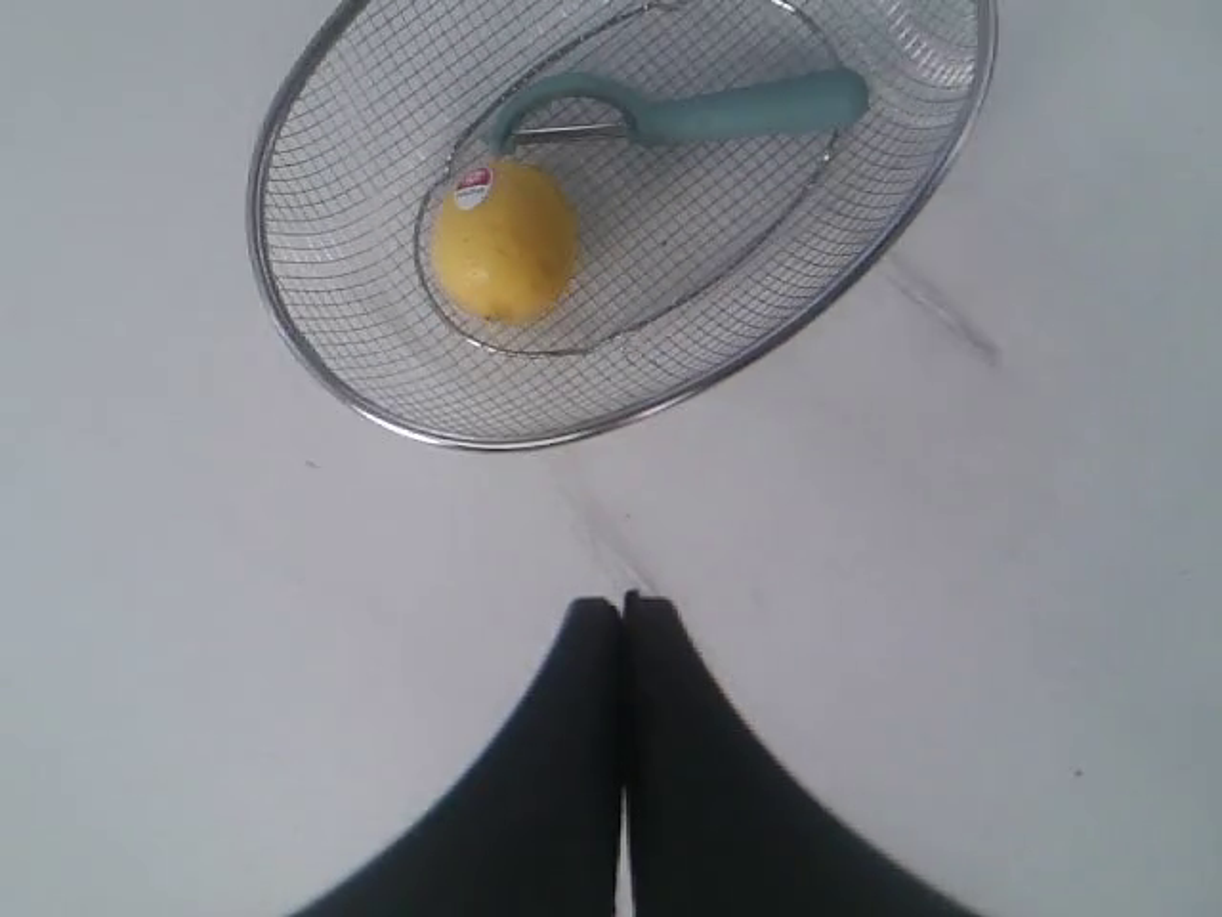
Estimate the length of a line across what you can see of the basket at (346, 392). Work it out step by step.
Physical size ≈ 25.5 cm
Opposite edges: (247, 225), (905, 225)
Size in the image = 905 - 247 = 658 px
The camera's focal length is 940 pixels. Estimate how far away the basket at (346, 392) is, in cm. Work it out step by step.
Depth = focal length × physical size / size in the image = 940 × 25.5 / 658 = 36.4 cm
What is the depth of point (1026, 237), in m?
0.411
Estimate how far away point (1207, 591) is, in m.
0.387
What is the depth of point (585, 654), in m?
0.099
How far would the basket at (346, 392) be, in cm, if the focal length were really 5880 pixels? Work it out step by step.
Depth = focal length × physical size / size in the image = 5880 × 25.5 / 658 = 227.9 cm
